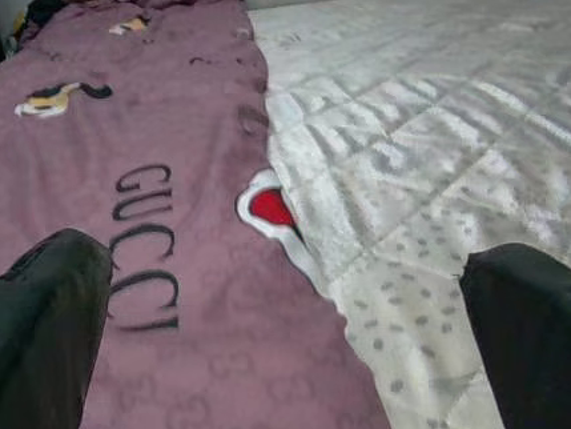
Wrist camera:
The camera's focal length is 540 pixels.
Prompt: Give a pixel on a purple cloth, and its distance along the optical axis in centimetres.
Response: (x=222, y=363), 22.6 cm

Prompt: For my depth test, please say which of the spot at pixel (x=266, y=207) and the spot at pixel (x=566, y=12) is the farther object. Reply in plain English.
Response: Farther: the spot at pixel (x=566, y=12)

Prompt: Is a white mattress visible?
Response: Yep

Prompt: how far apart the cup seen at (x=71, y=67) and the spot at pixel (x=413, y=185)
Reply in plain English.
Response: This photo doesn't show any cup.

Prompt: how far away is the spot at pixel (x=421, y=151) from the spot at pixel (x=385, y=404)
Reply in plain English.
Response: I get 29.9 cm.

